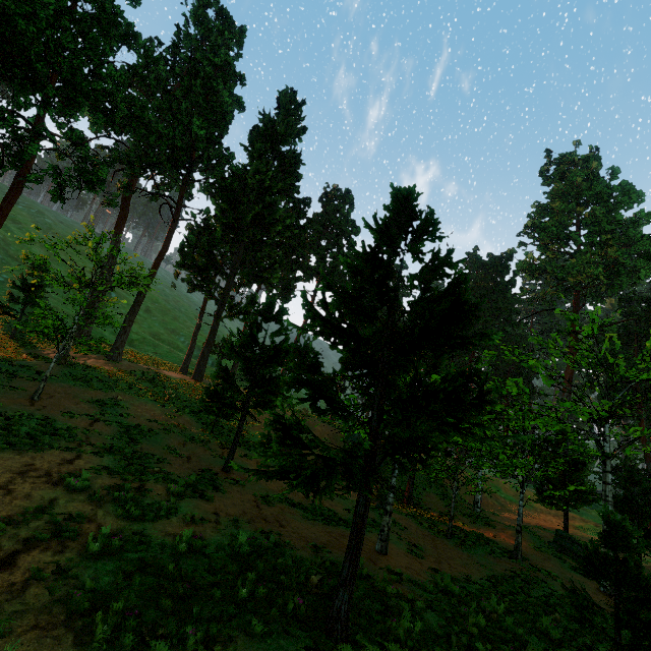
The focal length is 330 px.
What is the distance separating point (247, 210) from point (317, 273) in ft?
42.6

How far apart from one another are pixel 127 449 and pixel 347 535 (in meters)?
9.94

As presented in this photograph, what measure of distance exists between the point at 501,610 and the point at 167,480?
11292mm

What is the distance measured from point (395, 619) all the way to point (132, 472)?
9.95 metres

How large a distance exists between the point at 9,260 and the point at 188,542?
47.0m

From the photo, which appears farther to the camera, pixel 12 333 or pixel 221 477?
pixel 12 333

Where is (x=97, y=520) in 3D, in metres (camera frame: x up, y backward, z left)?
(-4.57, -7.64, 5.36)

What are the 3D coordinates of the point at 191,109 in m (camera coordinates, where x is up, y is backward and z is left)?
(18.78, -28.28, 11.62)

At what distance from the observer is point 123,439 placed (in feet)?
48.8

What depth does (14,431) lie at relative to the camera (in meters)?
11.8

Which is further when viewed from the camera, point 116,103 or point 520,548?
point 116,103

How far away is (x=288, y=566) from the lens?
7.55 metres

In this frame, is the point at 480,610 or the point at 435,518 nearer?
the point at 480,610

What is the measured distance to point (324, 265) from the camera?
39.5 metres

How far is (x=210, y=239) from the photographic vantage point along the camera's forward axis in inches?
1099

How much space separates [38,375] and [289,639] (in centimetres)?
1934

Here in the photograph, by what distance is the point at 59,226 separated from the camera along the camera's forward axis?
62.7 m

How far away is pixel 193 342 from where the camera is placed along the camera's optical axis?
32.2 metres

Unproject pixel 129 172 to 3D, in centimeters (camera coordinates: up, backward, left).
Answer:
(1199, -2550, 1534)

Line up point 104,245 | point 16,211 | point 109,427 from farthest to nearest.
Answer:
point 104,245, point 16,211, point 109,427

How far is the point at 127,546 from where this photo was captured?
6820 mm

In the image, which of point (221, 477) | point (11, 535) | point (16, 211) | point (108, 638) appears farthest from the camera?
point (16, 211)

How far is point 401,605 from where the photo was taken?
7047 mm
